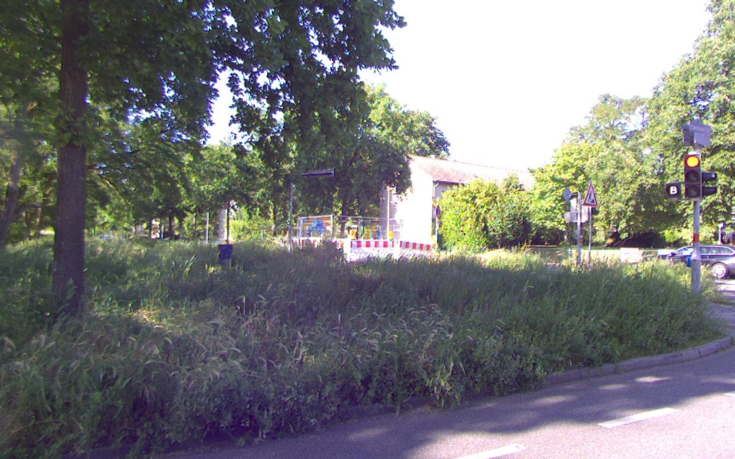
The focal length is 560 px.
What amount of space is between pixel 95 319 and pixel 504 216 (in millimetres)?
42211

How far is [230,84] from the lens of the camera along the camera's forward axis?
297 inches

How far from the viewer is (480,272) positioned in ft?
32.2

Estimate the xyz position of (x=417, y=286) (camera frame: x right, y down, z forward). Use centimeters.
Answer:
(74, 82, 845)

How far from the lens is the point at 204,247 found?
15.2 m

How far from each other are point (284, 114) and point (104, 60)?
2785mm

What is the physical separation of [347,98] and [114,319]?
11.2 ft

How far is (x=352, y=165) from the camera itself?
104 ft

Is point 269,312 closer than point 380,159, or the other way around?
point 269,312

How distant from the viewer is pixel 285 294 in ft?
23.1

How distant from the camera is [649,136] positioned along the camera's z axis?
3278 centimetres

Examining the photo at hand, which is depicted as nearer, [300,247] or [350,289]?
[350,289]

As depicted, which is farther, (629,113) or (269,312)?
(629,113)

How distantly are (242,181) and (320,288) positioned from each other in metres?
32.8

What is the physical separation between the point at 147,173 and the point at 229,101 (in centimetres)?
2648

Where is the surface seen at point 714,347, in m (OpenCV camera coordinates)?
(4.99, 1.62, 8.08)

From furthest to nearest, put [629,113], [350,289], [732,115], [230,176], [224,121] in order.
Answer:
[629,113]
[230,176]
[732,115]
[350,289]
[224,121]

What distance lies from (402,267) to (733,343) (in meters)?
4.93

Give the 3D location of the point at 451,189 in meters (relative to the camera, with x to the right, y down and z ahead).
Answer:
(7.34, -3.34, 49.42)

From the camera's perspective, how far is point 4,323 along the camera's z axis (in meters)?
5.49

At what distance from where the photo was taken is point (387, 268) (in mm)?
8917

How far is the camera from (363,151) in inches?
1372

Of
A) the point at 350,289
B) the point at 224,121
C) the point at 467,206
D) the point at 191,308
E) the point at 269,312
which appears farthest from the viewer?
the point at 467,206
